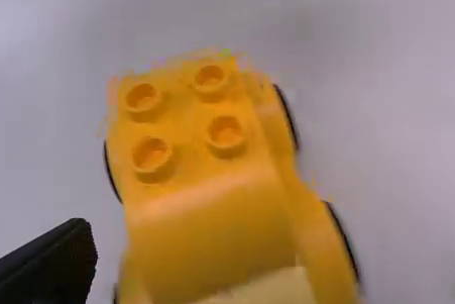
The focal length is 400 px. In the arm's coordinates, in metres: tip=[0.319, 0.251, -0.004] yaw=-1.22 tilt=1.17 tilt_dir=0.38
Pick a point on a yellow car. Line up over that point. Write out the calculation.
Yellow car: at (224, 191)
Where the gripper would land: (283, 238)
Offset right in the picture: about -0.011 m
Offset up in the picture: about 0.003 m
Picture right, in the arm's axes = (cos(yaw), sin(yaw)) = (cos(-1.22), sin(-1.22)) = (0.344, -0.939)
Picture up, in the arm's axes = (-sin(yaw), cos(yaw)) = (0.939, 0.344)
Move = offset right * picture right + offset up * picture up = -0.011 * (0.344, -0.939) + 0.003 * (0.939, 0.344) = (-0.001, 0.011) m
Target = tip + move = (0.319, 0.251) + (-0.001, 0.011) = (0.318, 0.262) m
Length of the move = sqrt((-0.001)^2 + 0.011^2) = 0.011 m
Lined up already (within 0.02 m)? 0.011 < 0.02, so yes
